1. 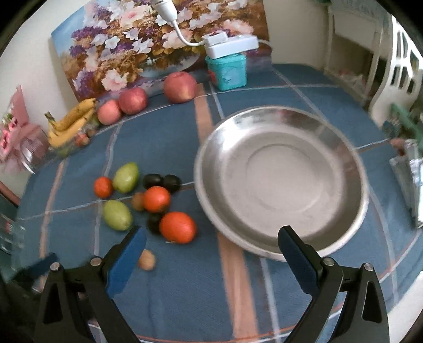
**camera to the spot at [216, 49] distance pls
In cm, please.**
27.7

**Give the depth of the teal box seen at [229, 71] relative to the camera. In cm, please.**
31.6

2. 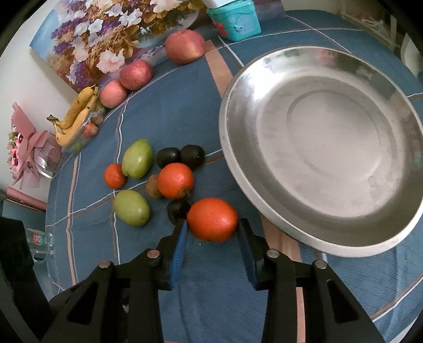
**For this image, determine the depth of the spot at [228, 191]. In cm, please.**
15.2

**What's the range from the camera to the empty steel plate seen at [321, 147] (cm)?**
13.0

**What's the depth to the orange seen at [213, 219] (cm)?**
11.2

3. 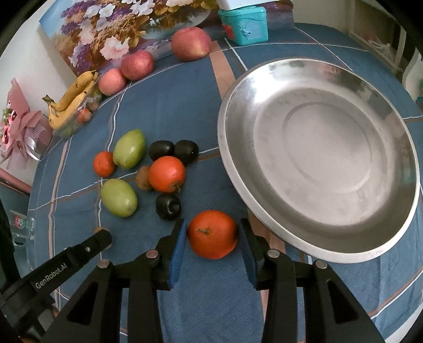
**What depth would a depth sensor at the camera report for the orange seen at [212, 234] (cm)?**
10.4

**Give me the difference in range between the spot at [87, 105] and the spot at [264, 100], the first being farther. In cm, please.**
11.2

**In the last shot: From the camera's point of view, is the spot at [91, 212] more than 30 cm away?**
no

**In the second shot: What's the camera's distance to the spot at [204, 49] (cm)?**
25.0

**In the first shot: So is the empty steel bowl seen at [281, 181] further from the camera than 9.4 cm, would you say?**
yes

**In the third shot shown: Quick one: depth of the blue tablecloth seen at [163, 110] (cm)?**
22.0

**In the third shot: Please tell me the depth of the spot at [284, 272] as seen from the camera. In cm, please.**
5.8

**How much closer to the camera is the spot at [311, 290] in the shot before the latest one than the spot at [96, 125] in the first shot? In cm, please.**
31.5

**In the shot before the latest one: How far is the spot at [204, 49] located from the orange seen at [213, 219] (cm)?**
30.2

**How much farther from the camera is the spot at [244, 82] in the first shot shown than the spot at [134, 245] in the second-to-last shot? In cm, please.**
18.0

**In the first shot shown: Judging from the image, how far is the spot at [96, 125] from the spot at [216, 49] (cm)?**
36.4

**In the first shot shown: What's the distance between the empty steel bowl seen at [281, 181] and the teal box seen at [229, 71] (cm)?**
26.8

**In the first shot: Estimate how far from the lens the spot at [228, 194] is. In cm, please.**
20.8

